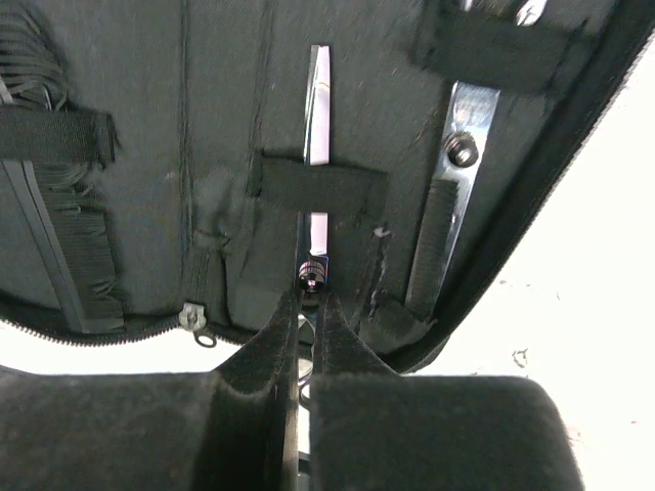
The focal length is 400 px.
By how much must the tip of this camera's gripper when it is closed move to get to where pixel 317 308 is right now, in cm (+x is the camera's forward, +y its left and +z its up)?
(-2.3, -0.2, 0.1)

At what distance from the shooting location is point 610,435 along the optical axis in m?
0.189

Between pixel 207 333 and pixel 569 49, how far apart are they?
15.9 cm

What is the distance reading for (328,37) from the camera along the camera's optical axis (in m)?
0.098

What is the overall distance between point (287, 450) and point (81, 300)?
0.412ft

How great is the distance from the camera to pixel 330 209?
12.5cm

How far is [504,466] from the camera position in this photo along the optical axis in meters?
0.029

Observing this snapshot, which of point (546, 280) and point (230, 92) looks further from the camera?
point (546, 280)

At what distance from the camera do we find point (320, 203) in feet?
0.406

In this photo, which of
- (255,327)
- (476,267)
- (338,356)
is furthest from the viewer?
(255,327)

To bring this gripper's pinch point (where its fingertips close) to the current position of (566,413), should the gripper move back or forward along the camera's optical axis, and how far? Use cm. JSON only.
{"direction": "forward", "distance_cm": 3.5}

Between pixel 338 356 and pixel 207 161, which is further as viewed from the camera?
pixel 207 161

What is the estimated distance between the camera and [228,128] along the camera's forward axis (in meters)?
0.114

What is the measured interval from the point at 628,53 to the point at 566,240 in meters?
0.061

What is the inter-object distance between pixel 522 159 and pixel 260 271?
0.093 m

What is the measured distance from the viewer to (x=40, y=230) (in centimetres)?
13.5

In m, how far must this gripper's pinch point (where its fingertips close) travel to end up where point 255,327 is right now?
0.034

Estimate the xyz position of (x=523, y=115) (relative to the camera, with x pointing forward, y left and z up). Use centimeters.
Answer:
(10.3, -5.0, 3.4)

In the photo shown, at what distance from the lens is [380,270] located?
0.463 ft

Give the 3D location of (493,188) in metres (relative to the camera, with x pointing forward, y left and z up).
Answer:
(0.117, -0.048, 0.017)

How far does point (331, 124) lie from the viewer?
112 mm

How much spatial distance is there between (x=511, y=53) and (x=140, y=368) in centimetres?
20.9

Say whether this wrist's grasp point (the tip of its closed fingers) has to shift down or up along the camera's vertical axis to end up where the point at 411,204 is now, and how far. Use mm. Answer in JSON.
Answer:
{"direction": "up", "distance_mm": 33}

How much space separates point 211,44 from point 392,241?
78 millimetres

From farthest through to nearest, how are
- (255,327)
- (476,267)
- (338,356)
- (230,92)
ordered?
(255,327) → (476,267) → (230,92) → (338,356)

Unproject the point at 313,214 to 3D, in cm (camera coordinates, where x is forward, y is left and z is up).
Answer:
(12.8, 0.5, 1.1)
